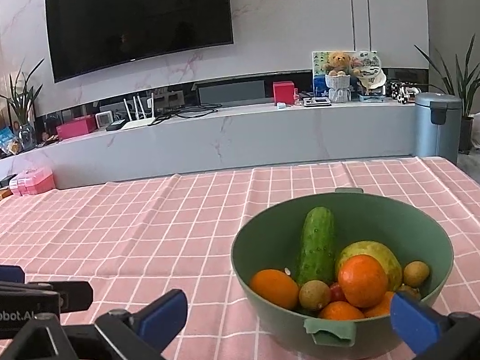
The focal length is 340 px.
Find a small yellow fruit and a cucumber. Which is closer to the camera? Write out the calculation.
Small yellow fruit: at (314, 296), depth ≈ 27.4 cm
Cucumber: at (316, 258), depth ≈ 31.8 cm
Depths: 27.4 < 31.8
Closer to the camera: small yellow fruit
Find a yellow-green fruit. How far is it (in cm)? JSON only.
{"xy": [417, 270], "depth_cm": 30.3}
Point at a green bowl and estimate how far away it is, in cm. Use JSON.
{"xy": [268, 243], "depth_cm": 35.6}
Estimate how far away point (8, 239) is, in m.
0.501
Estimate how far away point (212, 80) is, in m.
1.931
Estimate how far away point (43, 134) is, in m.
1.963
